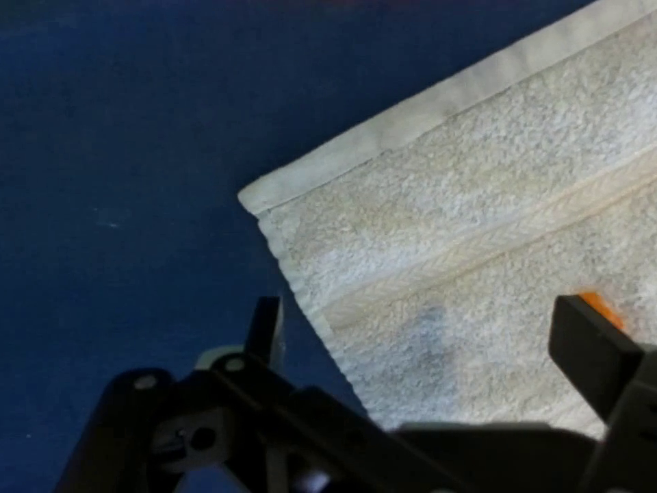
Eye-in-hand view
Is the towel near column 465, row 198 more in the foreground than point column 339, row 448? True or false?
False
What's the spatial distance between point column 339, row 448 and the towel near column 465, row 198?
roughly 15.2 cm
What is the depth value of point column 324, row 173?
21.3 cm from the camera.
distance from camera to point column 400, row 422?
Maybe 23.7 cm.
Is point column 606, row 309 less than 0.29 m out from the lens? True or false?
True
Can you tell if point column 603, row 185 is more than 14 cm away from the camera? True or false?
True
